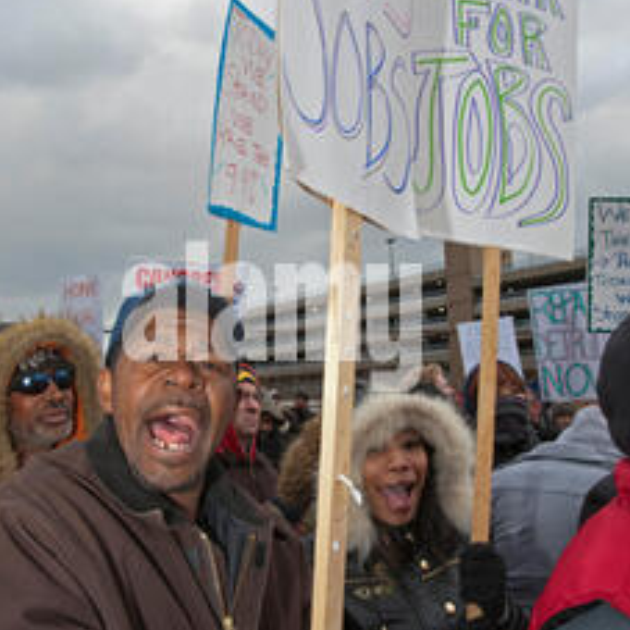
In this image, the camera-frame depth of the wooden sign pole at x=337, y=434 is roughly 1.30 metres.
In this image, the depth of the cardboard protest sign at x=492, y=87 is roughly 1.85 metres.
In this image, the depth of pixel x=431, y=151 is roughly 1.79 metres.
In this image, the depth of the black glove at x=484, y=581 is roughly 1.69 metres.
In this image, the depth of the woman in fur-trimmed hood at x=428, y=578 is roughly 1.91 metres.
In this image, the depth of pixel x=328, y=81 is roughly 1.35 metres.
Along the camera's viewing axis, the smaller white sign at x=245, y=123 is 2.78 metres out.
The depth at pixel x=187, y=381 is 1.29 metres.
